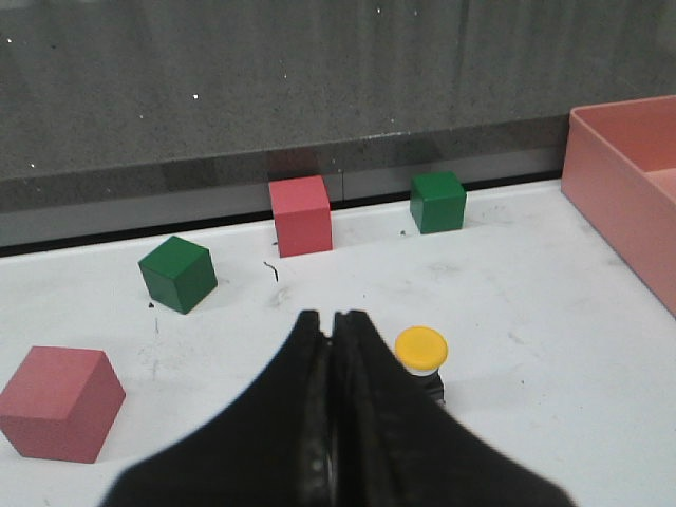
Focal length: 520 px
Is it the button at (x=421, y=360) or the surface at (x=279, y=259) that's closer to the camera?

the button at (x=421, y=360)

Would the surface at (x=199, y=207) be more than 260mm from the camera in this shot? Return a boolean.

true

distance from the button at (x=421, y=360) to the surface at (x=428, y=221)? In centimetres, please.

23.8cm

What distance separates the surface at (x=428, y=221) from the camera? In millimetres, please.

575mm

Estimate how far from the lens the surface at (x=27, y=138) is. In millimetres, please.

590mm

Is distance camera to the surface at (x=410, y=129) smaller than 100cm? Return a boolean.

true

